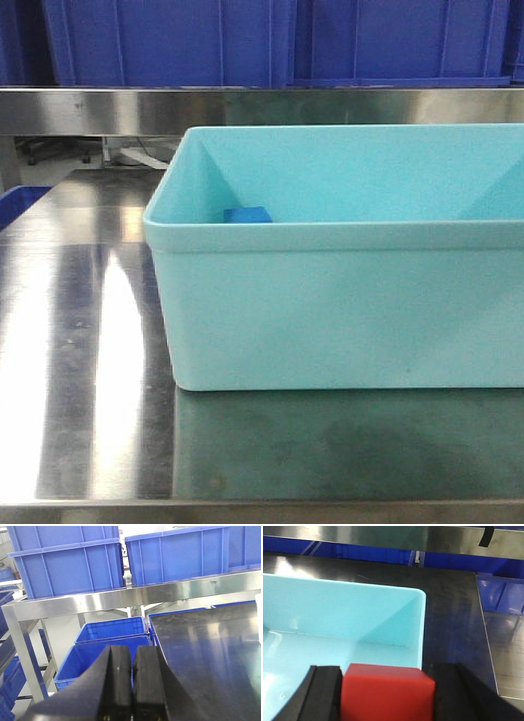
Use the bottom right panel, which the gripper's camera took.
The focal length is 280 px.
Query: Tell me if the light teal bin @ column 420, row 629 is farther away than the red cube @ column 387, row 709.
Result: yes
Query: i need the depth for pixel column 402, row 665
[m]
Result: 0.393 m
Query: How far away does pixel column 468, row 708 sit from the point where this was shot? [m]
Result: 0.082 m
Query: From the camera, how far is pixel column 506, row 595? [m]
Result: 1.110 m
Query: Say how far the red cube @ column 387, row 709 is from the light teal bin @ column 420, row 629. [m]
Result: 0.219 m
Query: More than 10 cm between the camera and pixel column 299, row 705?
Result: no
